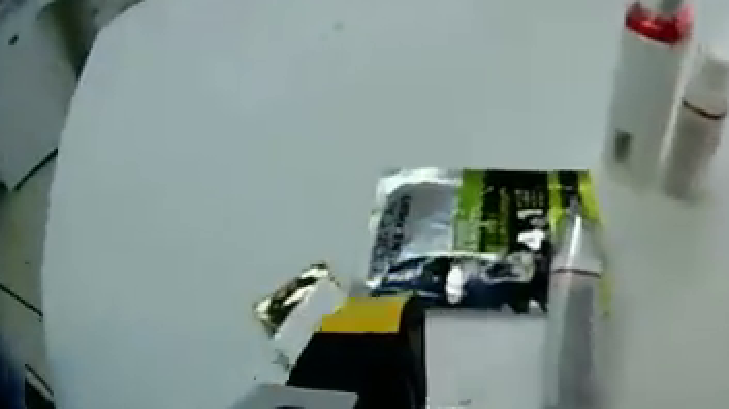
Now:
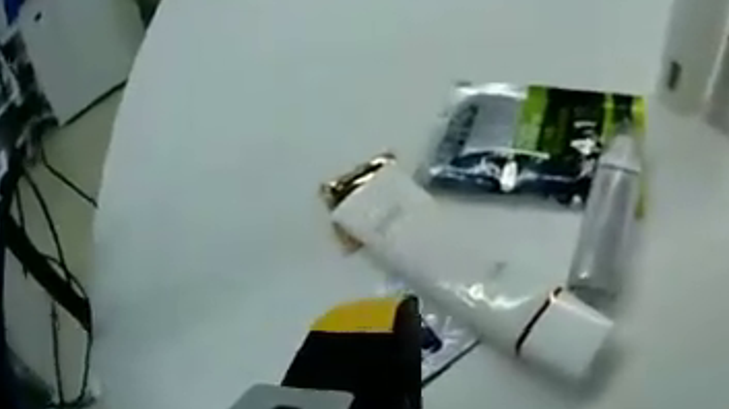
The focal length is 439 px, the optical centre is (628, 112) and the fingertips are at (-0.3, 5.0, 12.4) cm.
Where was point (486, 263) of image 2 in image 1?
[450, 399]
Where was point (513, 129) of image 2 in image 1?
[451, 225]
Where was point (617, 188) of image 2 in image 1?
[578, 296]
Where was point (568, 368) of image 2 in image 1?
out of view
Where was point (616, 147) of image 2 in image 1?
[570, 244]
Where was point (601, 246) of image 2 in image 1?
[571, 368]
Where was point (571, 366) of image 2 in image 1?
out of view
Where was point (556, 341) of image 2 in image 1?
out of view
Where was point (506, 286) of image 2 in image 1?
out of view
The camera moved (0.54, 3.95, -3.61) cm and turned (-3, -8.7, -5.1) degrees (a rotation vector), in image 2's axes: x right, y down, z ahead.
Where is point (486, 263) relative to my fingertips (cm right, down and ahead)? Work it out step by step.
Match in image 1: (450, 399)
Lens distortion: too large to triangulate
Depth ≈ 21.5 cm
Right of the camera ≈ -7.6 cm
Down from the camera ≈ 8.0 cm
From the fingertips = (right, down, depth) - fingertips = (-7.6, 8.0, 21.5) - (-0.3, 5.0, 12.4) = (-7.3, 3.0, 9.1) cm
Between the fingers? no
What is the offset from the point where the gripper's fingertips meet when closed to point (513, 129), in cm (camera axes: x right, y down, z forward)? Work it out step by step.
Match in image 1: (451, 225)
Lens distortion: too large to triangulate
Depth ≈ 32.3 cm
Right of the camera ≈ -8.7 cm
Down from the camera ≈ 1.2 cm
From the fingertips = (right, down, depth) - fingertips = (-8.7, 1.2, 32.3) - (-0.3, 5.0, 12.4) = (-8.4, -3.8, 19.9) cm
Between the fingers? no
